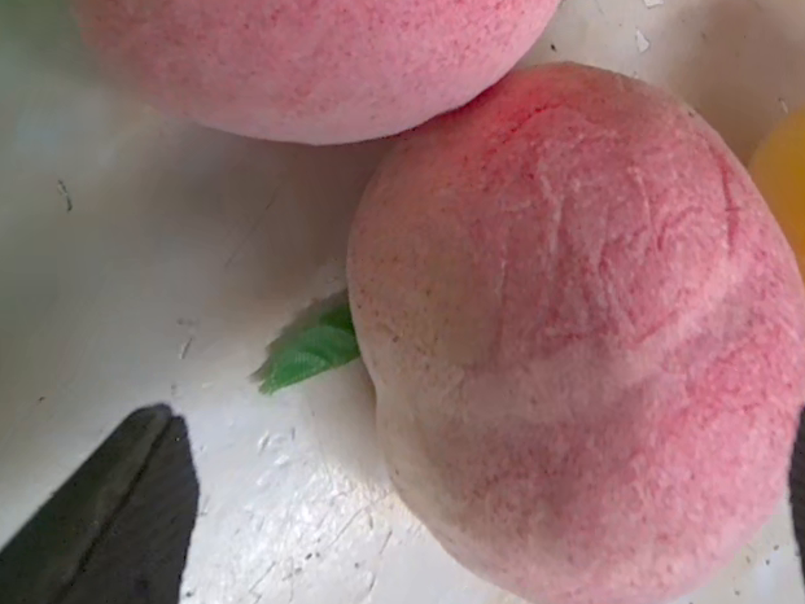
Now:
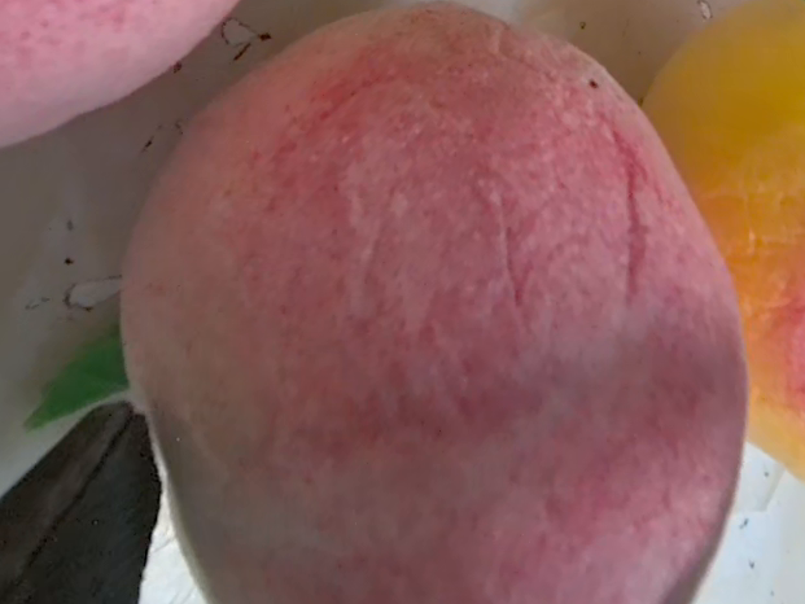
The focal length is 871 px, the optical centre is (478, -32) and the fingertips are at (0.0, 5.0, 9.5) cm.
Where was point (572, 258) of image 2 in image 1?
[691, 221]
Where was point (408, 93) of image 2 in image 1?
[570, 114]
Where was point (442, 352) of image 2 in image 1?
[614, 278]
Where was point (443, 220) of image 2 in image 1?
[606, 194]
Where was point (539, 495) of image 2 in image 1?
[681, 380]
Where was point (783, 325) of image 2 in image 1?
out of view
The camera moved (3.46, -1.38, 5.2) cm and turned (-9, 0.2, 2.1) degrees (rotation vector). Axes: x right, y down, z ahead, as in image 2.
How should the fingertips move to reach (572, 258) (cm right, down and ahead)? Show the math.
Match in image 1: (691, 221)
Lens distortion: small
With the camera's turn undone = (691, 221) rotated by (9, -0.2, -2.1) degrees = (688, 70)
Disparity in y = 70 - 258 = -188 px
Pixels from centre = 70 - (-32) = 102 px
Depth = (focal length × move down - pixels from centre × move ahead) / disparity = (871 × (-1.38) - 102 × 5.2) / (-188) = (-1201.98 - 530.4) / (-188) = -1732.38 / (-188) = 9.2 cm
Right of the camera ≈ 1.0 cm
Down from the camera ≈ 2.9 cm
From the fingertips = (right, down, depth) - fingertips = (1.0, 2.9, 9.2) - (0.0, 5.0, 9.5) = (1.0, -2.1, -0.3) cm
Between the fingers? no
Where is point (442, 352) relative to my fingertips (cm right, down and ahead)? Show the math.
Match in image 1: (614, 278)
Lens distortion: small
With the camera's turn undone = (614, 278) rotated by (9, -0.2, -2.1) degrees = (614, 126)
Disparity in y = 126 - 352 = -226 px
Pixels from centre = 126 - (-32) = 158 px
Depth = (focal length × move down - pixels from centre × move ahead) / disparity = (871 × (-1.38) - 158 × 5.2) / (-226) = (-1201.98 - 821.6) / (-226) = -2023.58 / (-226) = 9.0 cm
Right of the camera ≈ -0.4 cm
Down from the camera ≈ 3.7 cm
From the fingertips = (right, down, depth) - fingertips = (-0.4, 3.7, 9.0) - (0.0, 5.0, 9.5) = (-0.4, -1.3, -0.5) cm
Between the fingers? maybe
